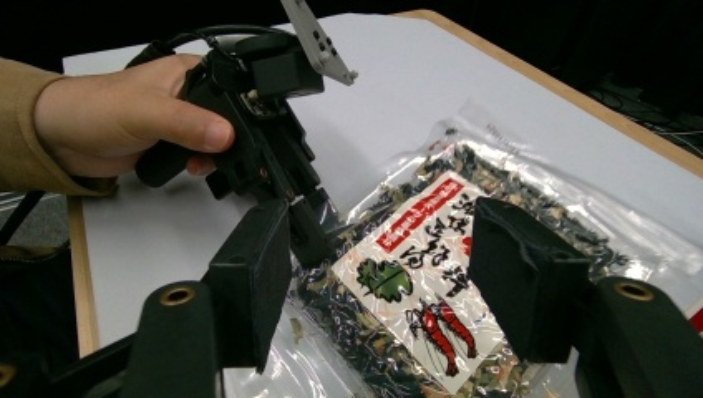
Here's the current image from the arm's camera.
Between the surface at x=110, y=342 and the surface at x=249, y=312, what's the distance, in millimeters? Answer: Straight line: 197 mm.
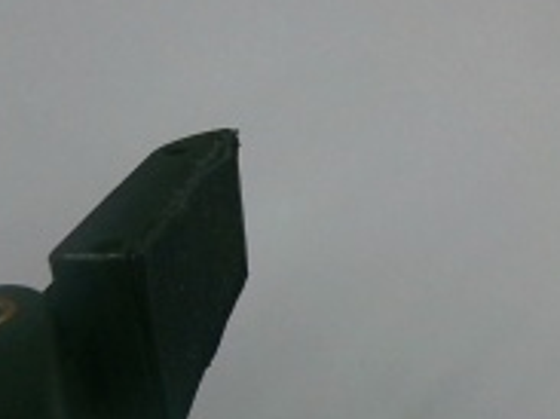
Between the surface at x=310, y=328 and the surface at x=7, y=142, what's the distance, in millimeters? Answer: Straight line: 132 mm.
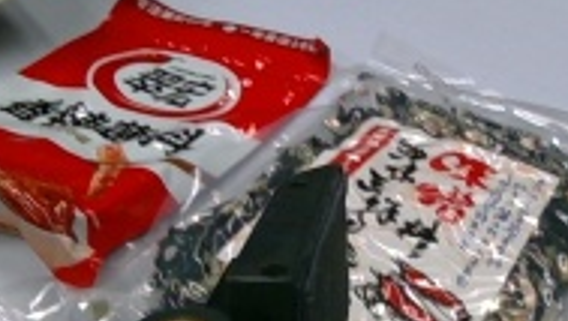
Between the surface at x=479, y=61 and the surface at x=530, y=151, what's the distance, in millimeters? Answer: Straight line: 111 mm.
